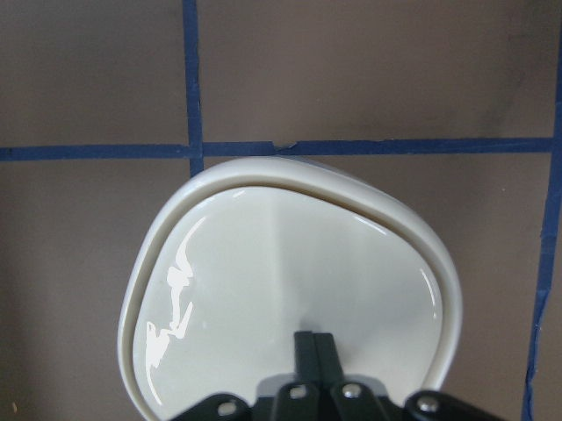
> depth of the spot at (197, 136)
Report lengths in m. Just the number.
0.280
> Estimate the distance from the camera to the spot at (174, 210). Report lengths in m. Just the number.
0.154
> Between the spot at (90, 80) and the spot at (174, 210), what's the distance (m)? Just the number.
0.177
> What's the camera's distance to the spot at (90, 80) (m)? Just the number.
0.277
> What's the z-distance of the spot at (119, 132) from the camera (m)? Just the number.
0.283
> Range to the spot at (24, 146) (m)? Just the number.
0.289
